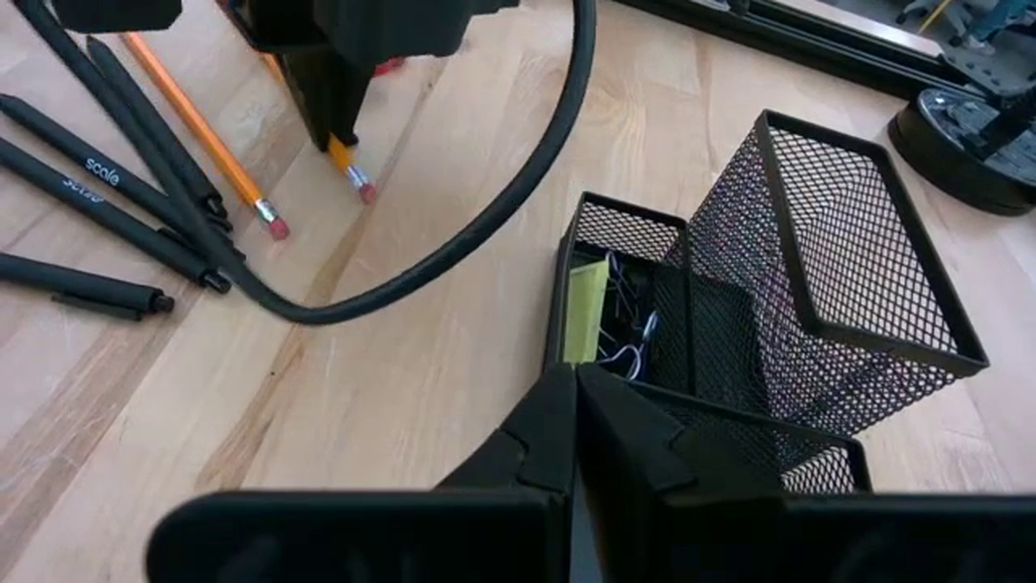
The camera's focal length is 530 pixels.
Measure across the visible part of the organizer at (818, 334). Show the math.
Physical size ≈ 14.7 cm
Opposite edges: (574, 215), (965, 314)
Size in pixels = √((965 - 574)² + (314 - 215)²) = 403 px
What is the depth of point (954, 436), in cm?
25.7
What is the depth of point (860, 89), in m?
0.47
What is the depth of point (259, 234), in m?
0.23
